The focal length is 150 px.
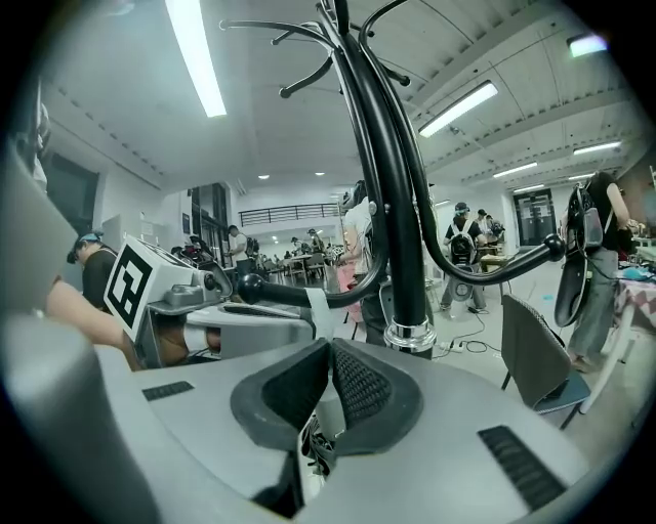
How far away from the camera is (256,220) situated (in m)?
3.708

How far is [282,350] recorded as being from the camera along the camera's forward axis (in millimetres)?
88

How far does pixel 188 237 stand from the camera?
8.301ft

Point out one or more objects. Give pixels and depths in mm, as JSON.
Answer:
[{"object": "thin white strap", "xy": [316, 306], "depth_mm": 110}]

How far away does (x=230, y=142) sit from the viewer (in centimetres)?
165.4

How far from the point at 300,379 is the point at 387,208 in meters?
0.139

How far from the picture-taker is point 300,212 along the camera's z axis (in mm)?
3754

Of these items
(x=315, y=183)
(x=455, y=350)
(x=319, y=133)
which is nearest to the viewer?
(x=455, y=350)

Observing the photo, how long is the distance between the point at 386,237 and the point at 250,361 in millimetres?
129

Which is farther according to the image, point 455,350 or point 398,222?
point 455,350

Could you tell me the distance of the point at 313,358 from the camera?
0.089 m

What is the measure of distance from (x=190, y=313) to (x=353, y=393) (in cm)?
12.6

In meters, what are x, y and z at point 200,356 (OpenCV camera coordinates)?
(-0.102, 0.074, 0.088)

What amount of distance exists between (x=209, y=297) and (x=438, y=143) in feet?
12.414

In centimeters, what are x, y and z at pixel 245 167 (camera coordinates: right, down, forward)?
(-151.5, -169.8, 228.9)

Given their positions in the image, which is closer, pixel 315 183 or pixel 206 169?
pixel 206 169

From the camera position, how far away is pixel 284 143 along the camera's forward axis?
202.5 centimetres

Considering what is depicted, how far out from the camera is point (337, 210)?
12.465 ft
